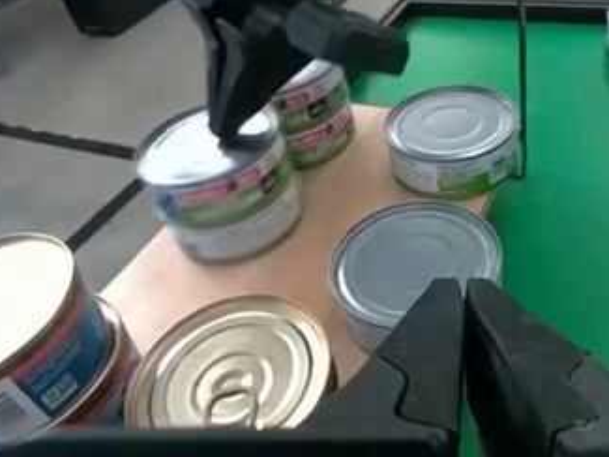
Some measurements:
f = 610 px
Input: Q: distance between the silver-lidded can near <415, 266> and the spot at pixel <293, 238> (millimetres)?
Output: 102 mm
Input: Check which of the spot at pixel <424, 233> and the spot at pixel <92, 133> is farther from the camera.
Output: the spot at pixel <92, 133>
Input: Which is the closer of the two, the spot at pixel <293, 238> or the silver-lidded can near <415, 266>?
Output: the silver-lidded can near <415, 266>
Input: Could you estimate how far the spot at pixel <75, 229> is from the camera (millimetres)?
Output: 2045 mm
